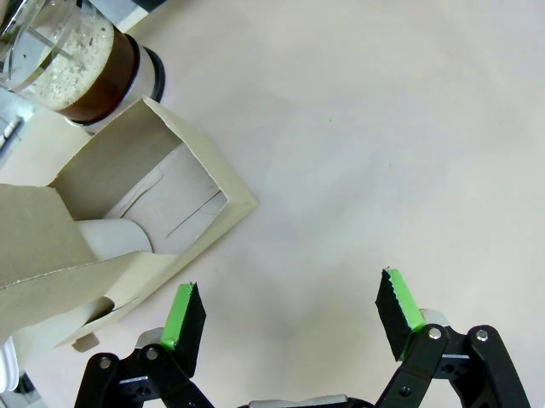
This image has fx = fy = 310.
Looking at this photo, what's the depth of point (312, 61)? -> About 24.3 centimeters.
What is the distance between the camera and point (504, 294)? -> About 20.8 centimeters.
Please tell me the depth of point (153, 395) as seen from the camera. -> About 8.7 centimeters.
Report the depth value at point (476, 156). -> About 21.8 centimeters.
